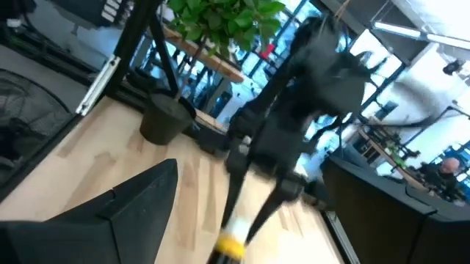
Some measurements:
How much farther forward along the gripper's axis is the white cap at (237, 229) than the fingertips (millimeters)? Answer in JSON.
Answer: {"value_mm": 113}
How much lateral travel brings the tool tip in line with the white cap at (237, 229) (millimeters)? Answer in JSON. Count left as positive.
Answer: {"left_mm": 7}
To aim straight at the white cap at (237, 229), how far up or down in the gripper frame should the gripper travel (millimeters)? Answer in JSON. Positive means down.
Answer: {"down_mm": 140}
